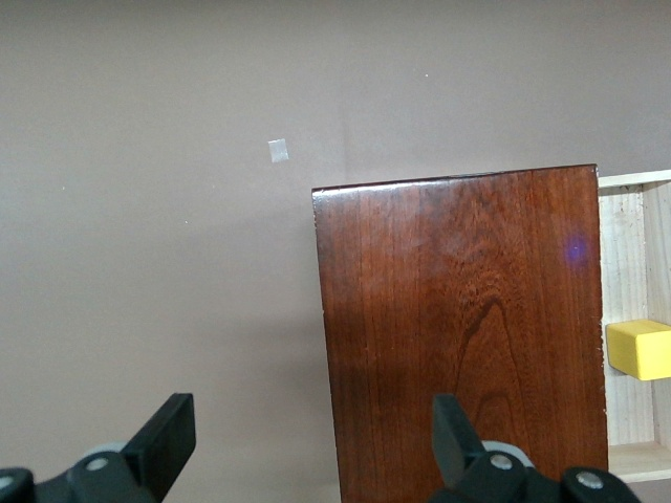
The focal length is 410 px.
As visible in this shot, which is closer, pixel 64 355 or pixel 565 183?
pixel 565 183

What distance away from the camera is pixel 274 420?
23.38 inches

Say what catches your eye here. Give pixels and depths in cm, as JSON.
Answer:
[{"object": "box", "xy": [461, 335], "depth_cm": 37.3}, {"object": "block", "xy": [640, 350], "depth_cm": 42.0}]

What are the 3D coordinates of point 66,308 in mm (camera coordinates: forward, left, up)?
(587, 397, -77)

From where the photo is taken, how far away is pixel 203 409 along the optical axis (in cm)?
59.4

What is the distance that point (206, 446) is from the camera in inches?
23.55

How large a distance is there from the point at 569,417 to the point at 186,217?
20.42 inches

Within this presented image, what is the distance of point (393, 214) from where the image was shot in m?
0.365

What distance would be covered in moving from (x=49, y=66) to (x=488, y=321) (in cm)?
65.6

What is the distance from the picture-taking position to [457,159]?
22.14 inches

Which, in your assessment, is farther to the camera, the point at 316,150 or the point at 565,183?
the point at 316,150

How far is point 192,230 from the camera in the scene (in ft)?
1.888

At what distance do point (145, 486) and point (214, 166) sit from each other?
505 mm

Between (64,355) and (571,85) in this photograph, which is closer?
(571,85)

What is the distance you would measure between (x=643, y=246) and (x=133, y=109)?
0.668 meters

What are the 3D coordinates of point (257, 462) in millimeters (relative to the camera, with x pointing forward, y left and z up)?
(599, 121, -307)

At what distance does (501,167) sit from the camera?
56.2cm

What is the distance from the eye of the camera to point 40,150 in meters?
0.570
